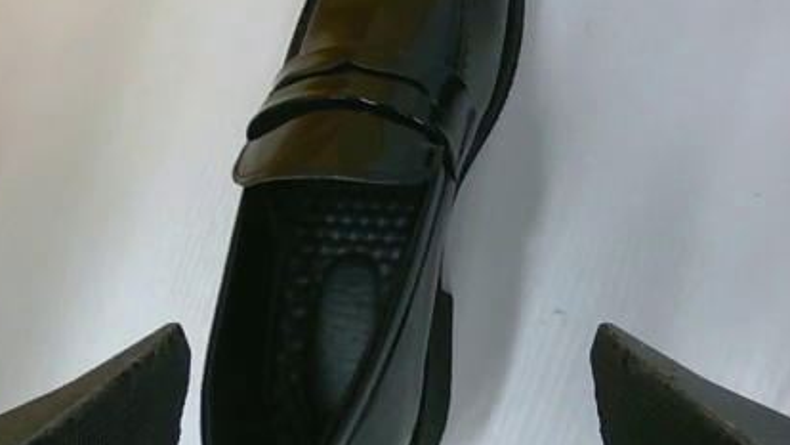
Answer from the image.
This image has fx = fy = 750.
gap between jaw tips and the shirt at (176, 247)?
I can't spot any shirt.

Locate the shoe and estimate the distance from the camera (centimetres).
(361, 199), 28.1 cm

